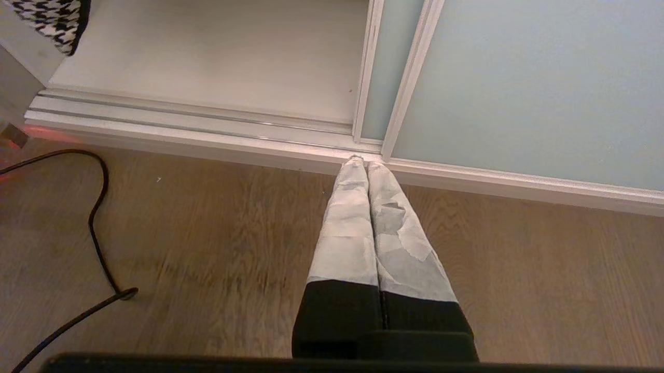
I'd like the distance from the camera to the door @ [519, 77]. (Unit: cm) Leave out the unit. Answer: 50.9
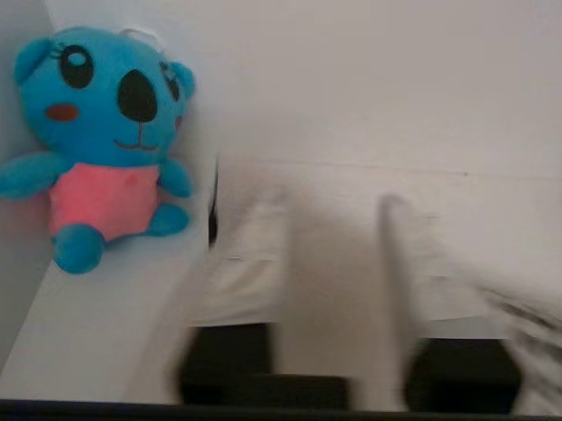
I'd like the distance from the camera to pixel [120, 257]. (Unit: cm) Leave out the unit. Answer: 36.8
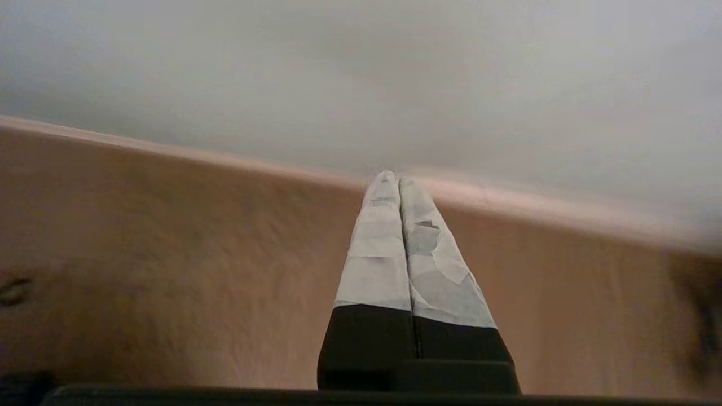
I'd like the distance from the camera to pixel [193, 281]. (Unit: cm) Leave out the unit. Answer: 80.8
